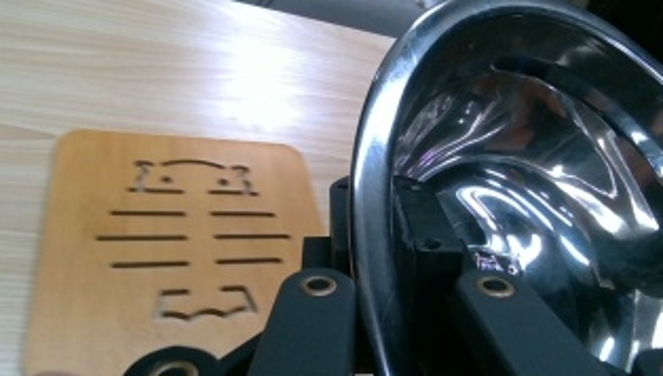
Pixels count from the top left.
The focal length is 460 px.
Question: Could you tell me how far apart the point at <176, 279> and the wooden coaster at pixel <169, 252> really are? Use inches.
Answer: 0.6

